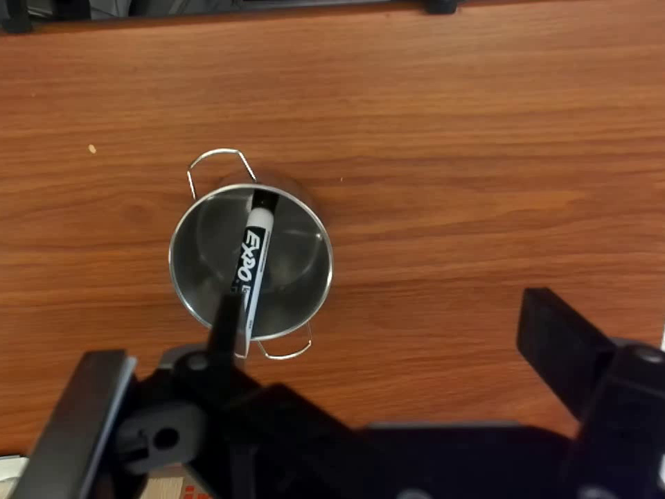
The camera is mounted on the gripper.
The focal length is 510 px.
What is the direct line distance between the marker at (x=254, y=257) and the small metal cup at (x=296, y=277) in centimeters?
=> Around 6.3 cm.
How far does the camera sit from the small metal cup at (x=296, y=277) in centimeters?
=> Around 35.7 cm.
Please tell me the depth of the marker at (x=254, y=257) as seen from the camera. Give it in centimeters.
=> Around 30.0 cm.
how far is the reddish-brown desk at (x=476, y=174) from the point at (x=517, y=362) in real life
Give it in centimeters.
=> Around 15.4 cm.
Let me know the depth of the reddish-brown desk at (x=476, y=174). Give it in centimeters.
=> Around 35.1 cm.
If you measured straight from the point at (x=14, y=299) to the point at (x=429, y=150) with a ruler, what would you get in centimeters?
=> Around 31.4 cm.
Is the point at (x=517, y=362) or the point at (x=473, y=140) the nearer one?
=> The point at (x=473, y=140).
